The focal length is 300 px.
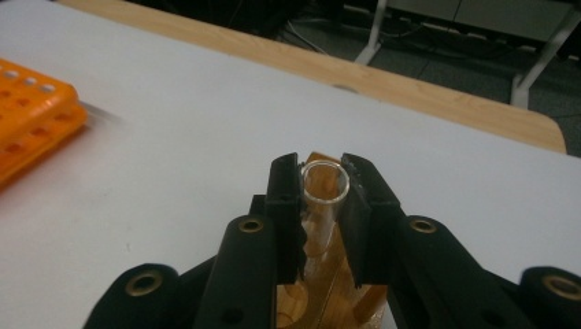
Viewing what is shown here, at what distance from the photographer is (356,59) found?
1552mm

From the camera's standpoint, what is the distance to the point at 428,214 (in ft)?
0.779

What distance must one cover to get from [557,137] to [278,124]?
0.314m

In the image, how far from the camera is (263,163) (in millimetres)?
267

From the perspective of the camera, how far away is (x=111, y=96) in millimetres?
324

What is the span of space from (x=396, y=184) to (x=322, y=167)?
18.6cm

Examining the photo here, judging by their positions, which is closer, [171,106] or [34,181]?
[34,181]

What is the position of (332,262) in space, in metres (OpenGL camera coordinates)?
(0.014, -0.032, -0.098)

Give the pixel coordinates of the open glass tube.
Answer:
(325, 188)

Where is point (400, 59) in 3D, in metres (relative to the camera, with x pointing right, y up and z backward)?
(0.599, 0.564, -1.603)

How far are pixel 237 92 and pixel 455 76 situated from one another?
154.0 cm

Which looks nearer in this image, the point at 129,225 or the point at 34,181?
the point at 129,225

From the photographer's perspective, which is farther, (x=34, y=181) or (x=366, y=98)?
(x=366, y=98)

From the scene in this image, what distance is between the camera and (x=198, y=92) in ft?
1.092

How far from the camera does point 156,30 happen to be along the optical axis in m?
0.462

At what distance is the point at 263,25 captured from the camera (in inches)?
62.93

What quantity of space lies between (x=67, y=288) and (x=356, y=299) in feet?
0.604

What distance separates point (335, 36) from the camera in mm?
1745
